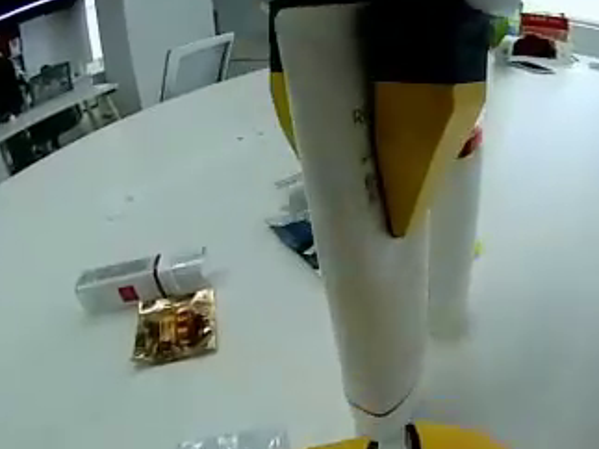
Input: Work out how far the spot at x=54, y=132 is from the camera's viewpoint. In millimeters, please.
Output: approx. 2538 millimeters
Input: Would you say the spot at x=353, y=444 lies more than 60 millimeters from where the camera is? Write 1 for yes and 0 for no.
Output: 1
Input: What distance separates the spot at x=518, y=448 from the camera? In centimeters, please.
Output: approx. 14.9 centimeters
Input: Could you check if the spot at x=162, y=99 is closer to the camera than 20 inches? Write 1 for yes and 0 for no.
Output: 0
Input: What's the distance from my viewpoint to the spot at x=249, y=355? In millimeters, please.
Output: approx. 239 millimeters
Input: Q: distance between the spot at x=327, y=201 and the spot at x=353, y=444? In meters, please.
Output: approx. 0.066 meters
